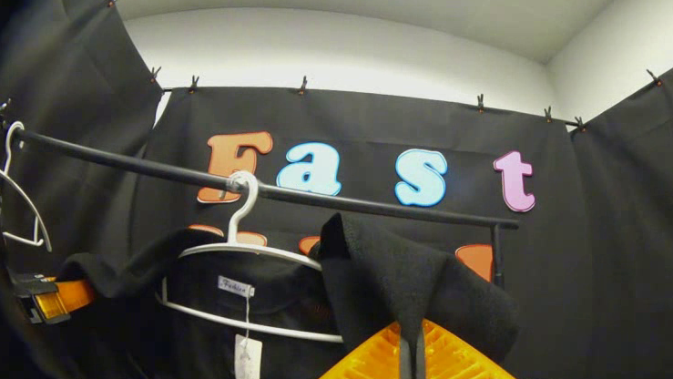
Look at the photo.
> Point (451, 345) to point (425, 235), how far in millimetres?
929
> What is the depth value of point (248, 107) in millimetres?
1223
> Which one is closer up, point (481, 270) or point (268, 147)?
point (481, 270)
